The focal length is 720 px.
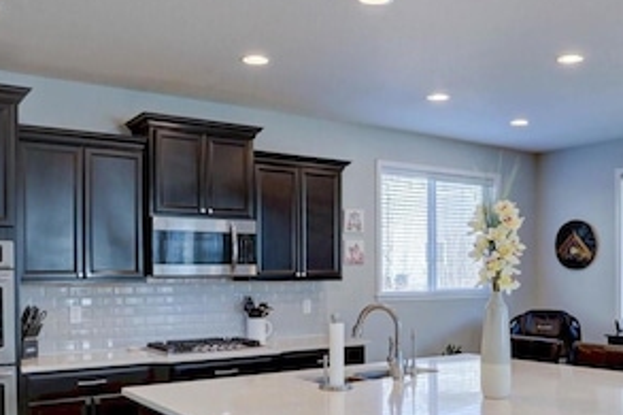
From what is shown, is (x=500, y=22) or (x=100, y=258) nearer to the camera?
(x=500, y=22)

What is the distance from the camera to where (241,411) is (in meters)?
2.53

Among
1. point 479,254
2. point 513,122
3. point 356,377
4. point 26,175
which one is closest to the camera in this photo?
point 479,254

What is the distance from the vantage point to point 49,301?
16.1 feet

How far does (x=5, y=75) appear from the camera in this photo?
497cm

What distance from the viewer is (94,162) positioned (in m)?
4.79

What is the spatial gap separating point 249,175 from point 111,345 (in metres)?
1.54

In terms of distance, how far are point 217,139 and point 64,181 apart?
1057mm

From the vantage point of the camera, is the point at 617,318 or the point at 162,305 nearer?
the point at 162,305

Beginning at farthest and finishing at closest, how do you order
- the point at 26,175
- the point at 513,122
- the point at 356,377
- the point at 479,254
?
the point at 513,122, the point at 26,175, the point at 356,377, the point at 479,254

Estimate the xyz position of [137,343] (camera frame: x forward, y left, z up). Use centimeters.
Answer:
(523, 123, -98)

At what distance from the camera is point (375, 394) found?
2869mm

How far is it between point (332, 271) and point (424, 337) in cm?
147

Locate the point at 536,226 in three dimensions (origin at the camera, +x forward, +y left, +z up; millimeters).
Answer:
(7661, -2461, -211)

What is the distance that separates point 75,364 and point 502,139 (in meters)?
4.45

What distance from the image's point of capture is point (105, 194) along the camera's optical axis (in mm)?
4817

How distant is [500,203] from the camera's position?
273cm

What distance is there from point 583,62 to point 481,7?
1.19 meters

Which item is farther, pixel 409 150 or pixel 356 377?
pixel 409 150

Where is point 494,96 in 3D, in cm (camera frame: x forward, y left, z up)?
(528, -135, 80)

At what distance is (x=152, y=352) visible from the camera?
4850mm

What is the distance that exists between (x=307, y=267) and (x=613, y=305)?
319cm

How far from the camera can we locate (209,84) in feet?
16.9
